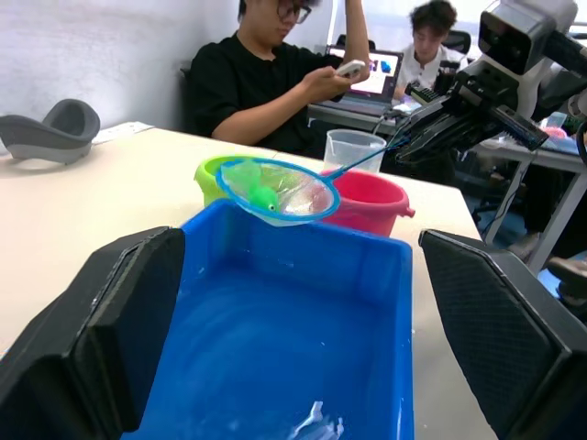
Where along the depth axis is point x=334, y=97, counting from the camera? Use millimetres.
928 millimetres.

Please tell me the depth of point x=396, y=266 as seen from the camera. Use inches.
It's 10.5 inches away.

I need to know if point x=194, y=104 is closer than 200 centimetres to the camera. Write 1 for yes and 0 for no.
1

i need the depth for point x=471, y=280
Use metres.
Maybe 0.071 metres.

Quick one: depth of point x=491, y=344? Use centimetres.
About 6.5 centimetres from the camera.

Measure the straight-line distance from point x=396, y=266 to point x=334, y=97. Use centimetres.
Estimated: 74.8 centimetres.

